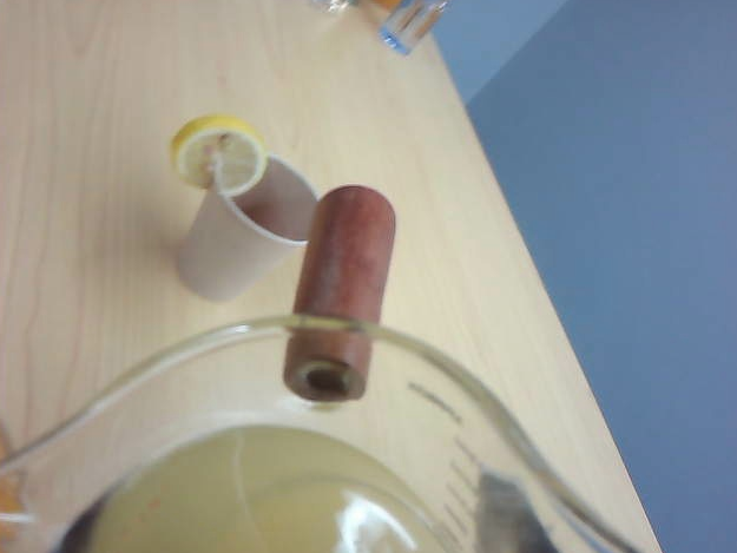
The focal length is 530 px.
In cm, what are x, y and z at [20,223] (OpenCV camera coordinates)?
(-21.0, -3.2, 32.7)

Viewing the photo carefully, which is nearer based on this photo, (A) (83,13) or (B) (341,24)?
(A) (83,13)

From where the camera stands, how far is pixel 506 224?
0.767 m

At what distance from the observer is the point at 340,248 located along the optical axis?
0.326ft

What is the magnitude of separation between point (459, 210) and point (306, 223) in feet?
1.227

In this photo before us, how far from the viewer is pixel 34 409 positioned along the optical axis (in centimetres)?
27.8

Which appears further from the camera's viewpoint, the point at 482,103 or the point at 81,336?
the point at 482,103

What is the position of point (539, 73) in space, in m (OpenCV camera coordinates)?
(0.721, -0.855, 2.261)

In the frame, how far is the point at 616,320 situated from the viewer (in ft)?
5.665

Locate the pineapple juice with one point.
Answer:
(263, 495)

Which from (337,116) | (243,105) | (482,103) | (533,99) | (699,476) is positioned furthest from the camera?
(482,103)

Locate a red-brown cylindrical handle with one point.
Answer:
(339, 290)

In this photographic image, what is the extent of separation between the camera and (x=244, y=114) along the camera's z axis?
1.728 ft

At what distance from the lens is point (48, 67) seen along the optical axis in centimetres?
40.9

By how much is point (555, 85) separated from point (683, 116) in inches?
23.37

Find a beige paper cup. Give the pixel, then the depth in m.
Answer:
(232, 236), 0.324 m

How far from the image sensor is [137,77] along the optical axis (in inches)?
18.22

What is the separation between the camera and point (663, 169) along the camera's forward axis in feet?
5.589

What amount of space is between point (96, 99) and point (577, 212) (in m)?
1.796

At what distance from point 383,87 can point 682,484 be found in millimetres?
1391

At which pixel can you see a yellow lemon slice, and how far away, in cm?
[217,151], 32.0 cm
